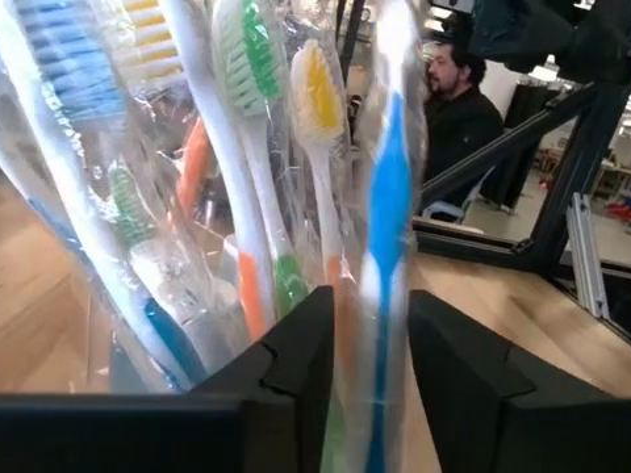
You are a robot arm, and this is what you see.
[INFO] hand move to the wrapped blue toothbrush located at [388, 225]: right 0 centimeters, up 3 centimeters, back 1 centimeter
